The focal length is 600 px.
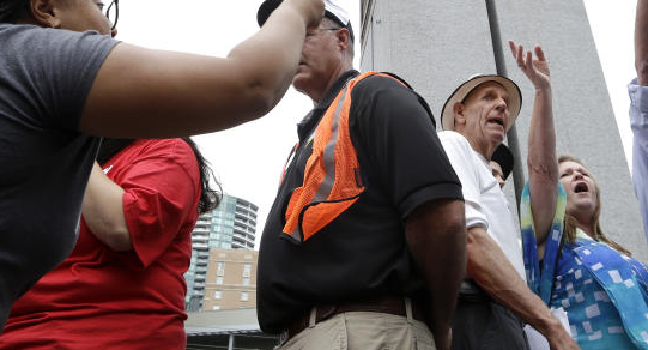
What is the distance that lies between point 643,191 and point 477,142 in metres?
0.75

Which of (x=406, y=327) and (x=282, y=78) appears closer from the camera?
(x=282, y=78)

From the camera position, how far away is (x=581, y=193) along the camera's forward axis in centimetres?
267

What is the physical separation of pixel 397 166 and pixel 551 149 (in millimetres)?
1241

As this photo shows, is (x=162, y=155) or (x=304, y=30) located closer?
(x=304, y=30)

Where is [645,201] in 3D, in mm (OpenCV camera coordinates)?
(1382, 117, 2436)

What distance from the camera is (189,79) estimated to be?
950 millimetres

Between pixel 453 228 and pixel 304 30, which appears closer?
pixel 304 30

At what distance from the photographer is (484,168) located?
2.13 m

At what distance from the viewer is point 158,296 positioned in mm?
1721

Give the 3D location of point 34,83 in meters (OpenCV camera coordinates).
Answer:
(-0.44, -0.14, 0.96)

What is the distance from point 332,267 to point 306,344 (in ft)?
0.64

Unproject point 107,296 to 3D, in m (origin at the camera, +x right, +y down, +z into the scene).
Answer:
(-0.57, 0.32, 1.66)

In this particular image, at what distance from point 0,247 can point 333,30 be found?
1.41m

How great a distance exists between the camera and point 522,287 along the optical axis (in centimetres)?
182

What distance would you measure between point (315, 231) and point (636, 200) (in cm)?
240

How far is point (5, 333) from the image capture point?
160cm

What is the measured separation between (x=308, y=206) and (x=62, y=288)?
67 centimetres

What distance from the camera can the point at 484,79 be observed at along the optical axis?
2598mm

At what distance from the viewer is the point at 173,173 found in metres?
1.85

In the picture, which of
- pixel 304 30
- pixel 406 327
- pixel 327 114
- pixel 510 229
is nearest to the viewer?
pixel 304 30

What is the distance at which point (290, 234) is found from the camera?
1.57m

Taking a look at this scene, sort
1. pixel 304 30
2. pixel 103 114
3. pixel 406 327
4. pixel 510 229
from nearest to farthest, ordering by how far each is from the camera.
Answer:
pixel 103 114
pixel 304 30
pixel 406 327
pixel 510 229
